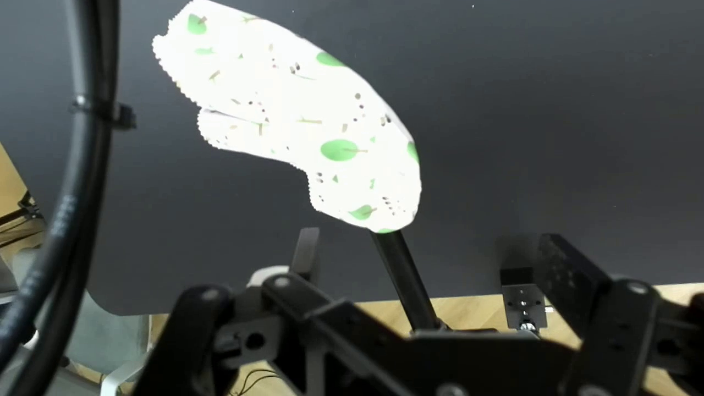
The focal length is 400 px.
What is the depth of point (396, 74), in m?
0.439
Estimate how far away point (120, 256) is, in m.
0.668
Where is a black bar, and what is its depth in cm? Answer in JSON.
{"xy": [404, 274], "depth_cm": 26.9}
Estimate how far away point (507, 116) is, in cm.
42.8
